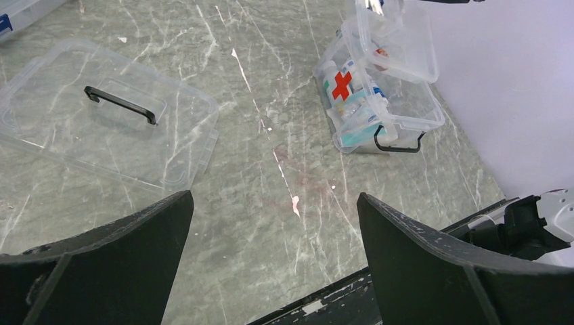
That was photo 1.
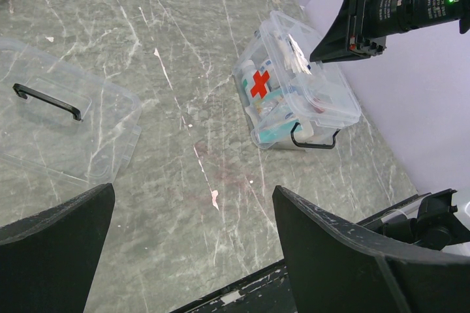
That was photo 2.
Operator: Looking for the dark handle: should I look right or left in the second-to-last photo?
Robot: left
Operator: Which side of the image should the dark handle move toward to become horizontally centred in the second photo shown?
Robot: right
